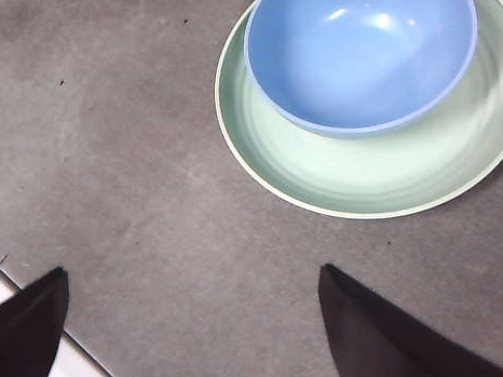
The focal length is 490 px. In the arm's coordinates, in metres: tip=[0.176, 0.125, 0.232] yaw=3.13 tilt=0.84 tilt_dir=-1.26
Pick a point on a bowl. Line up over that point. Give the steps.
Bowl: pixel (359, 34)
Spot straight below the gripper: (303, 342)
Gap right in the picture: about 0.061 m
Gap up in the picture: about 0.216 m
Picture right, in the arm's axes = (cos(yaw), sin(yaw)) = (cos(3.13), sin(3.13)) = (-1.000, 0.012)
Picture up, in the arm's axes = (-sin(yaw), cos(yaw)) = (-0.012, -1.000)
Move = gap right * picture right + gap up * picture up = 0.061 * (-1.000, 0.012) + 0.216 * (-0.012, -1.000) = (-0.064, -0.215) m
New position = tip + move = (0.176, 0.125) + (-0.064, -0.215) = (0.112, -0.090) m
Length of the move = sqrt((-0.064)^2 + (-0.215)^2) = 0.224 m
Lined up before moving (within 0.02 m)? 0.224 >= 0.02, so no
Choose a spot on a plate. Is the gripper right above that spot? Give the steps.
Plate: pixel (400, 165)
Spot straight below the gripper: (303, 342)
Gap right in the picture: about 0.074 m
Gap up in the picture: about 0.109 m
Picture right, in the arm's axes = (cos(yaw), sin(yaw)) = (cos(3.13), sin(3.13)) = (-1.000, 0.012)
Picture up, in the arm's axes = (-sin(yaw), cos(yaw)) = (-0.012, -1.000)
Move = gap right * picture right + gap up * picture up = 0.074 * (-1.000, 0.012) + 0.109 * (-0.012, -1.000) = (-0.075, -0.108) m
New position = tip + move = (0.176, 0.125) + (-0.075, -0.108) = (0.101, 0.017) m
Length of the move = sqrt((-0.075)^2 + (-0.108)^2) = 0.131 m
Lined up (within 0.02 m)? 0.131 >= 0.02, so no
